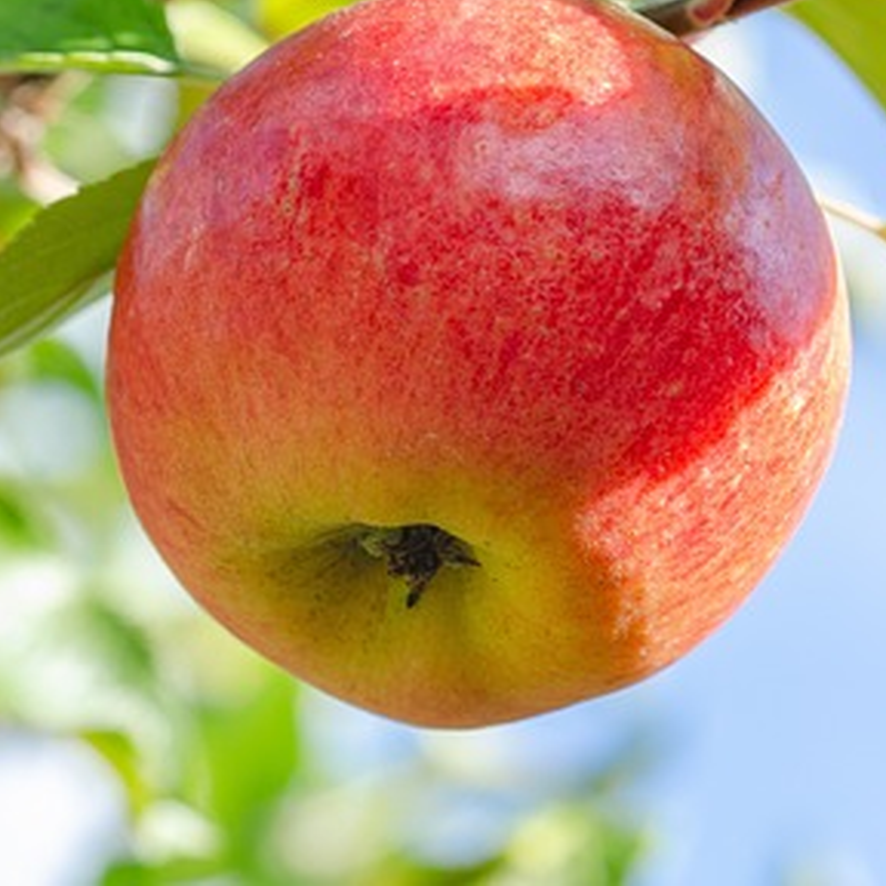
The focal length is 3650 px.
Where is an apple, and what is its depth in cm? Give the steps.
Position in the image: (478, 355)
Edges: (213, 613), (742, 96)
Apparent size = √((742 − 213)² + (613 − 96)²) = 740 px
True size ≈ 7.7 cm
Distance from the camera = focal length × true size / apparent size = 3650 × 7.7 / 740 = 38.0 cm
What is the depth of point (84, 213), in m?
0.425
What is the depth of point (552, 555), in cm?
38.3
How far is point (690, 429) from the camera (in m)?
0.379
